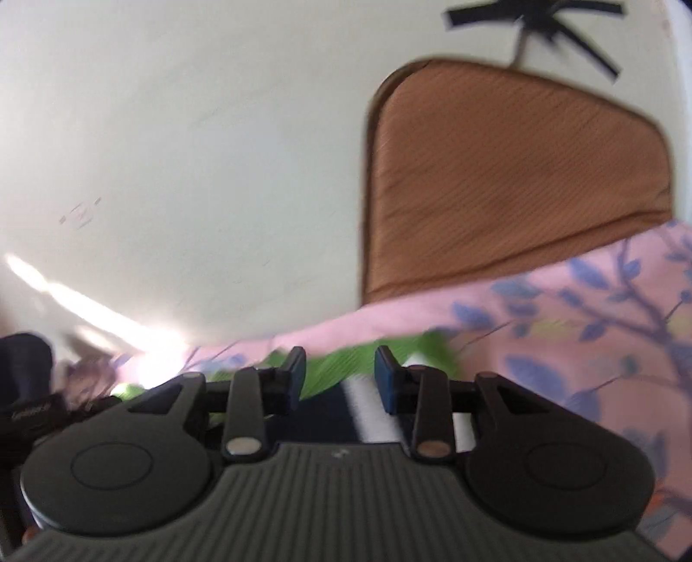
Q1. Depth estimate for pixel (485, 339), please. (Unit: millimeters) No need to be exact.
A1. 185 millimeters

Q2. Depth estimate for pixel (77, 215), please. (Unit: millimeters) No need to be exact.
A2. 293 millimeters

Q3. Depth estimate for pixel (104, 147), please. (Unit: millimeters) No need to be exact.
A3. 252 millimeters

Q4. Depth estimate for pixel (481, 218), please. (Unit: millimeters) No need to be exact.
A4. 250 millimeters

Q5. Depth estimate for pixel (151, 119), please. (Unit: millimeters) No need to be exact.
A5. 239 millimeters

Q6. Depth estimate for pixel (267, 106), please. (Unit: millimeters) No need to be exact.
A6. 235 millimeters

